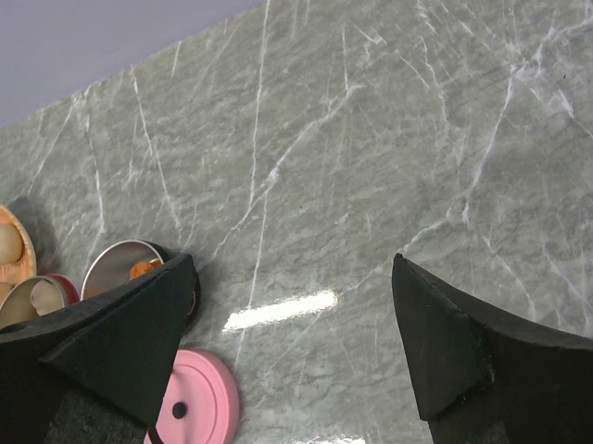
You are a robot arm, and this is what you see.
Input: What's the extra depth of the spot at (x=141, y=214) beyond the spot at (x=555, y=259)?
A. 16.8cm
B. 31.1cm
C. 57.5cm
Output: A
Input: What's the distance to the spot at (x=36, y=198) from the camera position?
A. 56.8cm
B. 94.3cm
C. 156.6cm
Output: A
Input: What's the camera's distance to the spot at (x=509, y=103)?
A. 36.9cm
B. 70.0cm
C. 19.4cm
Output: A
Input: What's the depth of the spot at (x=540, y=353) in this frame?
A. 23.3cm
B. 11.2cm
C. 5.4cm
D. 48.4cm
Output: C
Input: Determine whether the spot at (x=174, y=296) is positioned at a distance of less than 7.7cm from the camera.
A. Yes
B. No
Output: B
Input: From where this photo was taken, how far away is the spot at (x=476, y=269)?
A. 33.9cm
B. 6.8cm
C. 11.6cm
D. 19.9cm
Output: A
Input: need distance the spot at (x=555, y=259) to the spot at (x=36, y=198)
A. 41.1cm
B. 14.4cm
C. 24.3cm
D. 69.4cm
Output: D
